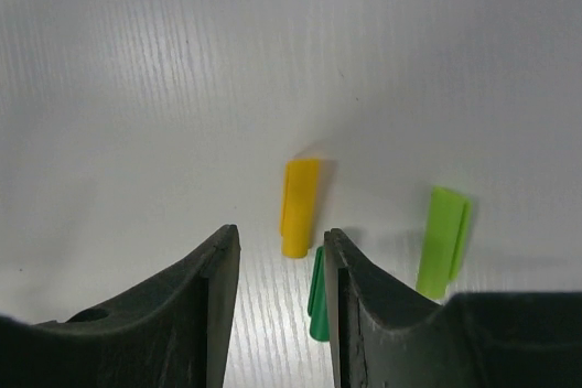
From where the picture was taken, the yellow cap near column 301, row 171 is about 6.7 in away.
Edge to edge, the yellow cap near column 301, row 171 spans 0.5 in.
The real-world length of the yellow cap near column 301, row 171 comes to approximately 1.6 in.
